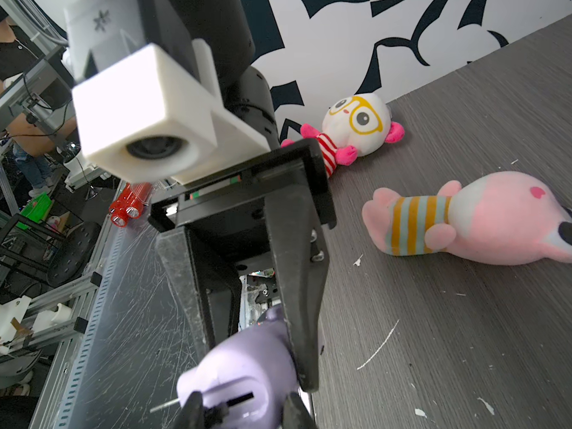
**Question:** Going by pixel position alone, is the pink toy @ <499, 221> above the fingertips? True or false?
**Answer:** true

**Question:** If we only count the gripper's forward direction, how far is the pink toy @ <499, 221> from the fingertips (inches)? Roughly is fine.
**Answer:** about 8 in

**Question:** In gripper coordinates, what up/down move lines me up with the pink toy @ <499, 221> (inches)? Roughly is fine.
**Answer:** down: 1 in

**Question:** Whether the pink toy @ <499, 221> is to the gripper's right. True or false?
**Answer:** true

